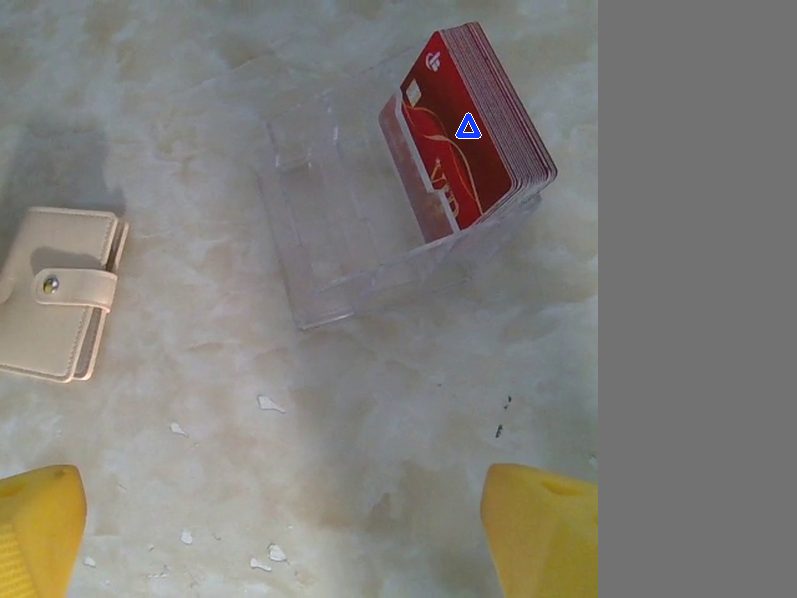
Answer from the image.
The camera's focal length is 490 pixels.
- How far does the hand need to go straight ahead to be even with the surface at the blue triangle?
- The surface at the blue triangle is 0.147 metres ahead.
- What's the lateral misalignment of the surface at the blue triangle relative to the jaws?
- That's 0.078 metres right.
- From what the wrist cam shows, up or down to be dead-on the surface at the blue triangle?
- That's a move up.
